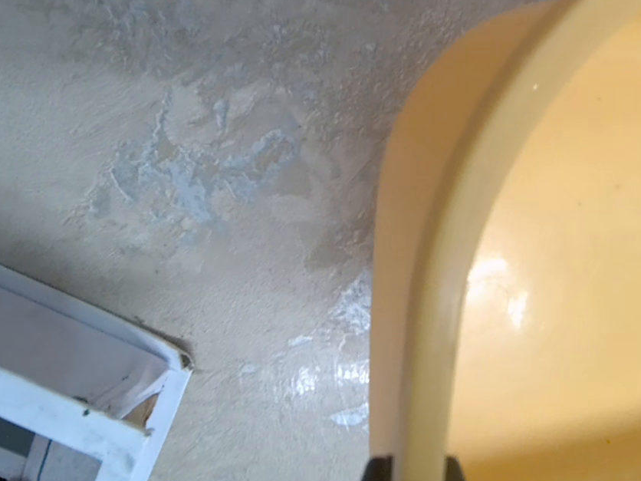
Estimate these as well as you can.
(1) What's the distance to point (535, 408) from the camera position, in mm?
Solution: Around 146 mm.
(2) What's the distance to point (171, 356) from the camera position, in mm?
Solution: Around 210 mm.
(3) What's the distance to point (57, 107) from the camera position, in mm?
Solution: Around 193 mm.
(4) What's the distance to point (593, 381) from the camera position, in mm?
Solution: Around 146 mm.
